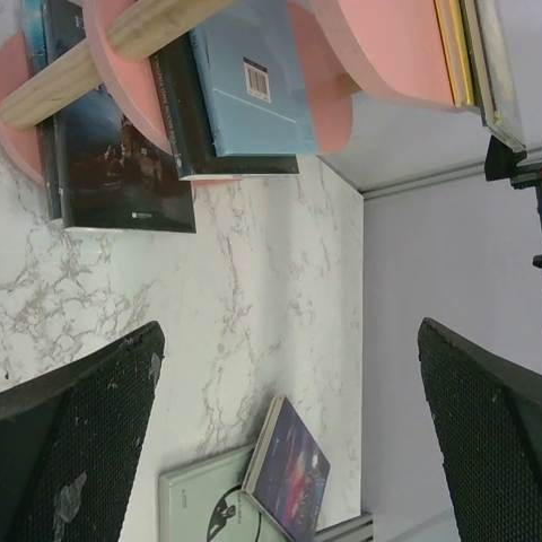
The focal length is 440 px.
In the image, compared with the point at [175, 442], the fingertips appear higher.
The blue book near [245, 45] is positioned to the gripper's left.
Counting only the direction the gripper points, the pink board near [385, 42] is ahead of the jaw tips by 202 mm.
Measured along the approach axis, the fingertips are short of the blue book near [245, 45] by 309 mm.
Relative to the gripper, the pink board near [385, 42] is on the right.
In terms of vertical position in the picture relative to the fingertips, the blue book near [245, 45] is further up.
